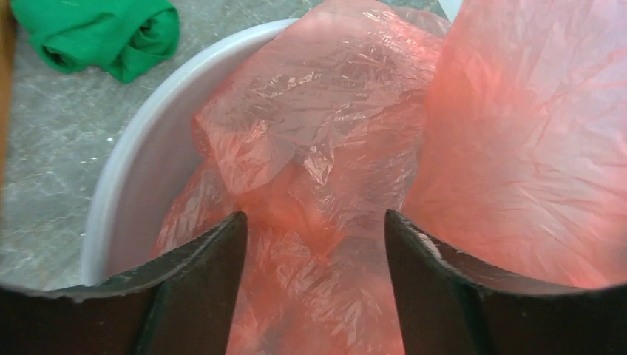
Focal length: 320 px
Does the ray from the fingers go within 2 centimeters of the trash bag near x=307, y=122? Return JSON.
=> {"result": false}
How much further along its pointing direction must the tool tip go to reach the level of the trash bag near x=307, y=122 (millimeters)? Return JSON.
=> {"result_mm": 32}
